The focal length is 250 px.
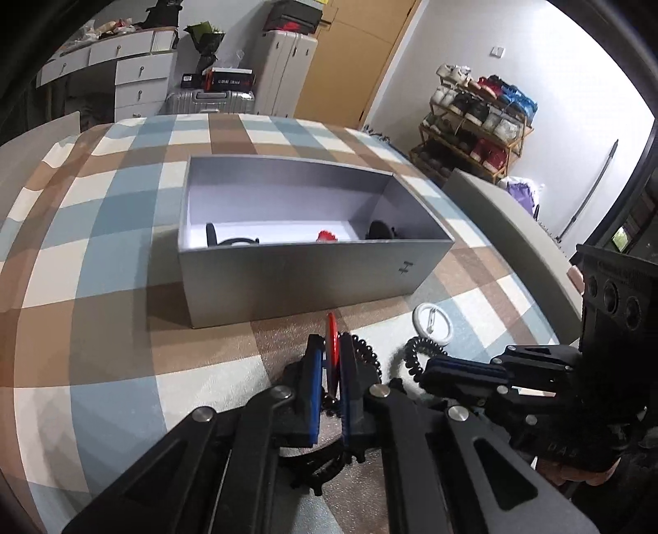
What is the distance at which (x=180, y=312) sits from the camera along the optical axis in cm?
13.8

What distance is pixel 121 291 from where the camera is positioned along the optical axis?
0.419ft

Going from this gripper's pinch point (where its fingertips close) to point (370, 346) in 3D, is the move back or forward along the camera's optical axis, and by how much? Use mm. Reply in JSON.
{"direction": "forward", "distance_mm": 32}

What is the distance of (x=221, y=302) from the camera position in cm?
12.6

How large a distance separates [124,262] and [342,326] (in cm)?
16.9

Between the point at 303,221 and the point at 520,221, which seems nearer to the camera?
the point at 303,221

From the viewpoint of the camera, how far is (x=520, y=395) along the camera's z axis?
95 millimetres

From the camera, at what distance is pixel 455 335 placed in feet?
0.67

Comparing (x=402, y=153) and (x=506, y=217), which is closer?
(x=506, y=217)

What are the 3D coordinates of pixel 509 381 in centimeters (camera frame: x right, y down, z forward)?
(10.7, 6.0, 11.3)

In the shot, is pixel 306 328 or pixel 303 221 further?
pixel 303 221

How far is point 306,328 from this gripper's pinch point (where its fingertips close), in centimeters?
3.5

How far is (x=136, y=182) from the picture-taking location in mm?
198

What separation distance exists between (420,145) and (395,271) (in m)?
1.78

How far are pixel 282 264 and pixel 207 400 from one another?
0.08 metres

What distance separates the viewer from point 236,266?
0.360 feet

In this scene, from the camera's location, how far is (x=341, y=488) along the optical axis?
10.2cm

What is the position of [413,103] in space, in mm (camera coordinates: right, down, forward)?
(716, -1510, 1676)

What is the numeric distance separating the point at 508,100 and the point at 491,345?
1458mm

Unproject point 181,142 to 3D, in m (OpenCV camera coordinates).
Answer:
(-0.211, -0.197, 0.276)

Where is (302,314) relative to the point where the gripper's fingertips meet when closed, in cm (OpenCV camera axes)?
(-1.8, -1.2, 3.8)

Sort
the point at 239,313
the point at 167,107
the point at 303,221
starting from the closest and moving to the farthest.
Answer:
the point at 239,313
the point at 303,221
the point at 167,107

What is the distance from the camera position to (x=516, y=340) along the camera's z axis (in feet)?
0.76

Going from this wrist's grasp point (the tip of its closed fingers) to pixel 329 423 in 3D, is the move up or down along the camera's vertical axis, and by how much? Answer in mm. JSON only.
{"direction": "down", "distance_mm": 45}

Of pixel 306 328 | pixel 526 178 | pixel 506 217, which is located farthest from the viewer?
pixel 526 178

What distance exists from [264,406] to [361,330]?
11.4cm

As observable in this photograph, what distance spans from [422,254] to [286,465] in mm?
156
